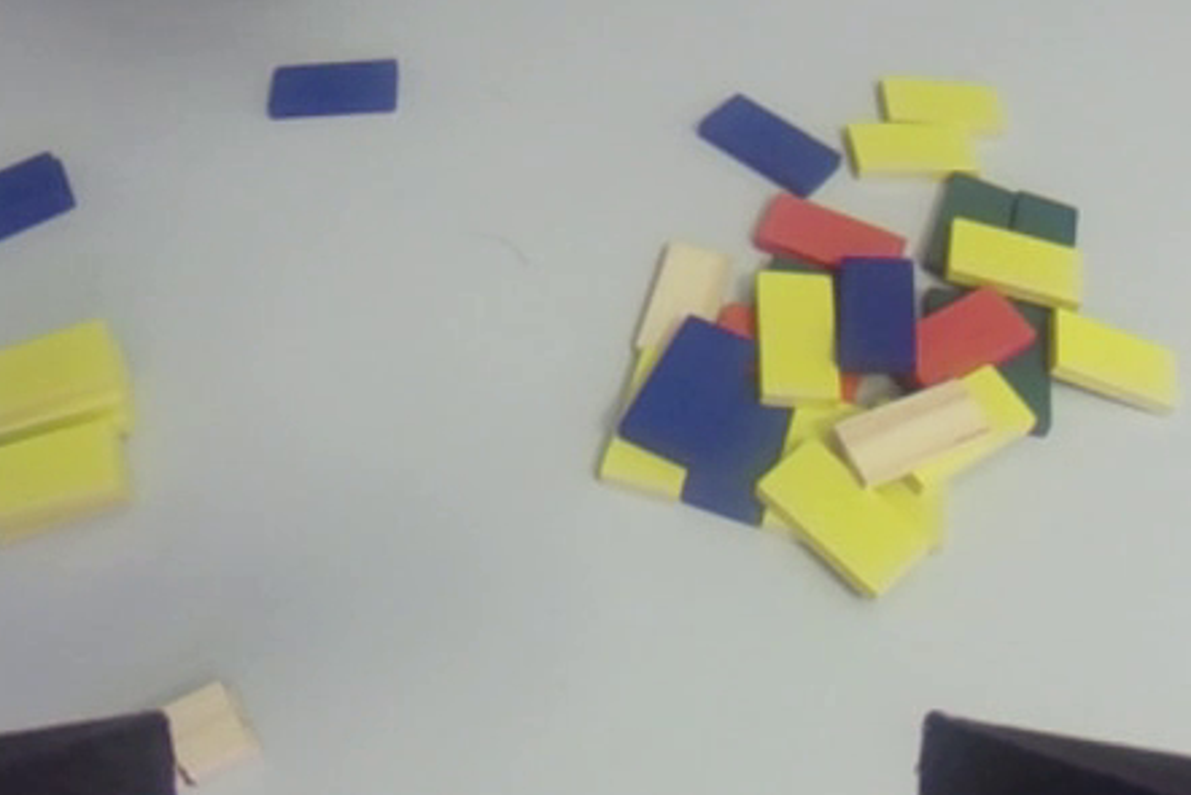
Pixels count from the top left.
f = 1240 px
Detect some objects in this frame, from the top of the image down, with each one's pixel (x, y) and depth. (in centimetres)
blue block: [373, 84], 39.5 cm
yellow block: [971, 109], 39.0 cm
blue block: [763, 141], 38.0 cm
yellow block: [895, 146], 37.9 cm
red block: [796, 227], 35.9 cm
yellow block: [1022, 268], 34.5 cm
blue block: [874, 297], 33.4 cm
yellow block: [793, 308], 33.5 cm
red block: [982, 330], 33.2 cm
yellow block: [1111, 362], 33.0 cm
yellow block: [871, 540], 29.7 cm

